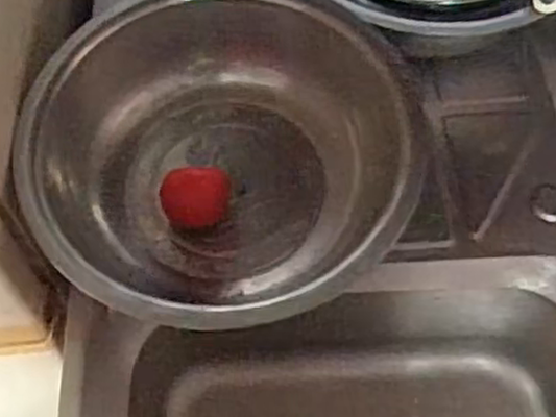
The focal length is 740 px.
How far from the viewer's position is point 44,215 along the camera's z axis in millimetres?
584

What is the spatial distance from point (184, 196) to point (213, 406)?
23.7 centimetres

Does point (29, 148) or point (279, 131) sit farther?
point (279, 131)

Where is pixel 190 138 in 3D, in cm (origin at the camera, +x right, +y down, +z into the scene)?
(-8.9, -7.2, 74.8)

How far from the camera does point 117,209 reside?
703mm

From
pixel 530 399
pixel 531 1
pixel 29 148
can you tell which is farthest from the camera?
pixel 530 399

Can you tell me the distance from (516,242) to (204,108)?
0.321 m

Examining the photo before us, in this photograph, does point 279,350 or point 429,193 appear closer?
point 429,193

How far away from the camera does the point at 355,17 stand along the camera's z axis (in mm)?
681

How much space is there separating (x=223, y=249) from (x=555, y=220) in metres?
0.305

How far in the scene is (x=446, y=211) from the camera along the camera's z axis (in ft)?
2.319

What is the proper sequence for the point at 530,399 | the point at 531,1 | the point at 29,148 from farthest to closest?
the point at 530,399 → the point at 531,1 → the point at 29,148

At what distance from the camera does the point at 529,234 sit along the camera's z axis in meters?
0.699

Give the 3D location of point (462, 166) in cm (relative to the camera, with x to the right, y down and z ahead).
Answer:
(17.8, -4.2, 73.4)

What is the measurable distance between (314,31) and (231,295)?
25.0 centimetres

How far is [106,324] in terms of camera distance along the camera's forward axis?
2.104 feet

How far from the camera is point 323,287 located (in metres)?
0.573

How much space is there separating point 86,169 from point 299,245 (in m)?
0.207

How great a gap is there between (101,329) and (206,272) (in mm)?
106

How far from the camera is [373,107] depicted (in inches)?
25.67

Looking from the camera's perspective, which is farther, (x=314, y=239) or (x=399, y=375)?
(x=399, y=375)

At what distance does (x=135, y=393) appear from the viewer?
2.433 feet

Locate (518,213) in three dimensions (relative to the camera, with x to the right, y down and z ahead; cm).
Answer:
(22.2, 0.3, 70.9)
